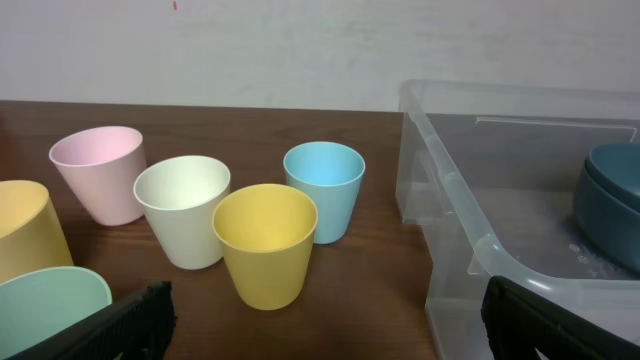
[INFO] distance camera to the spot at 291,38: 53.3 centimetres
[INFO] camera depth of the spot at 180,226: 25.4 centimetres
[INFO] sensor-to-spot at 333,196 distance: 28.5 centimetres
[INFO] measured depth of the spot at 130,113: 55.8 centimetres
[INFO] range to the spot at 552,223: 36.8 centimetres
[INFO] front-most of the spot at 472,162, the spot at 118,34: The spot at 472,162
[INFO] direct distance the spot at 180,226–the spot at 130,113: 40.5 centimetres
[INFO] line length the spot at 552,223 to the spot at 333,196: 26.9 centimetres
